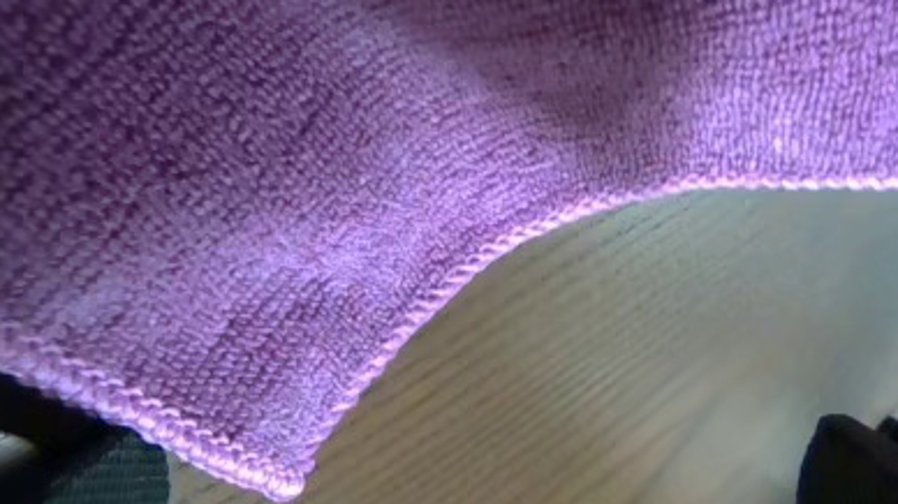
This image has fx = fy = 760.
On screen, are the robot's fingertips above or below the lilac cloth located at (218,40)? In the photo, the robot's fingertips are below the lilac cloth located at (218,40).
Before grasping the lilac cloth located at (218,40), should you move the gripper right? no
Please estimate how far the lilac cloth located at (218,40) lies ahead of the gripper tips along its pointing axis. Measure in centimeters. Around 0.6 cm to go.
